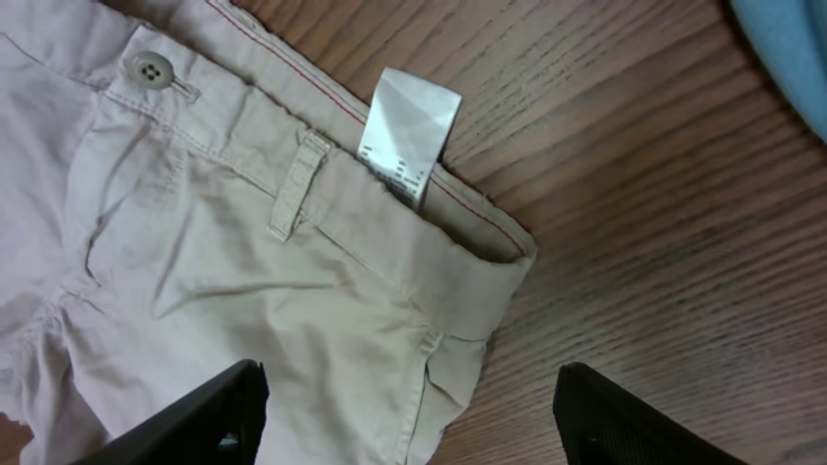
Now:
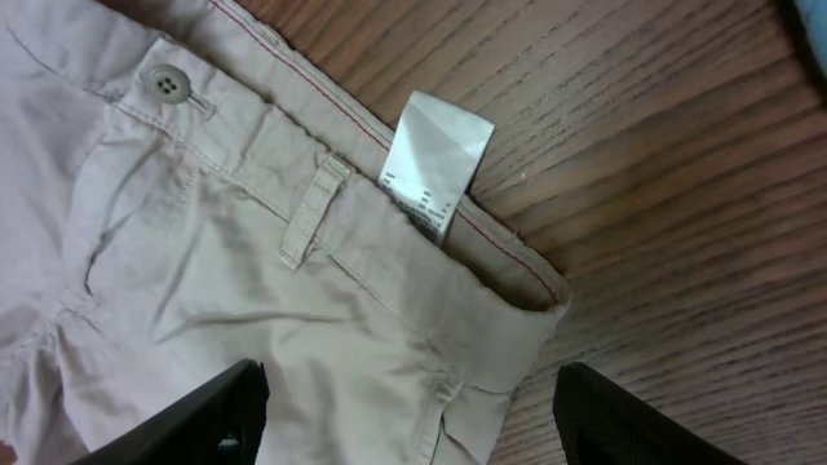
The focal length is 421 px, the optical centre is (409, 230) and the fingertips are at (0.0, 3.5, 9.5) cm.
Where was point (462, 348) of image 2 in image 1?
[439, 302]
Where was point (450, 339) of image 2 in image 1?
[429, 295]
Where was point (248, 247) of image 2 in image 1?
[239, 223]
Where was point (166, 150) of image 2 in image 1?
[154, 134]
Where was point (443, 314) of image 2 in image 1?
[422, 273]
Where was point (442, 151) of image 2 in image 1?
[414, 123]
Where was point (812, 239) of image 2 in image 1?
[745, 187]
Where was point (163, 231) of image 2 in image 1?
[157, 212]
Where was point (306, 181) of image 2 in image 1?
[290, 158]
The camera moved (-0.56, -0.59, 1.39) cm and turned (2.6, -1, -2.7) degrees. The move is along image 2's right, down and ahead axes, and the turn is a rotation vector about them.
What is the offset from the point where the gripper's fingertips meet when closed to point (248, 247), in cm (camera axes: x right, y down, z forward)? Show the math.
Same point in image 1: (239, 223)
Lens distortion: small
Corrected for the turn = (239, 223) rotated by (-2.6, 1, 2.7) degrees = (248, 234)
Disparity in y = 234 - 247 = -13 px
Pixels from centre = 234 - 230 = 4 px
Depth = (focal length * move down - pixels from centre * move ahead) / disparity = (421 * (-0.59) - 4 * 1.39) / (-13) = (-248.39 - 5.56) / (-13) = -253.95 / (-13) = 19.5 cm
Right of the camera = (x - centre x) * depth / focal length = (248 - 409) * 19.5 / 421 = -7.5 cm
Down from the camera = (y - centre y) * depth / focal length = (247 - 230) * 19.5 / 421 = 0.8 cm
From the fingertips = (right, down, depth) - fingertips = (-7.5, 0.8, 19.5) - (0.0, 3.5, 9.5) = (-7.5, -2.7, 10.0) cm
Would the fingertips close on that exact spot? no
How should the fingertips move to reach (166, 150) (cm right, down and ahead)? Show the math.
Same point in image 1: (154, 134)
Lens distortion: small
Corrected for the turn = (154, 134) rotated by (-2.6, 1, 2.7) degrees = (171, 143)
Disparity in y = 143 - 150 = -7 px, too small to triangulate
Depth by eye: about 19.4 cm
Right of the camera = (x - centre x) * depth / focal length = (166 - 409) * 19.4 / 421 = -11.2 cm
Down from the camera = (y - centre y) * depth / focal length = (150 - 230) * 19.4 / 421 = -3.7 cm
From the fingertips = (right, down, depth) - fingertips = (-11.2, -3.7, 19.4) - (0.0, 3.5, 9.5) = (-11.2, -7.2, 9.9) cm
Would the fingertips close on that exact spot? no
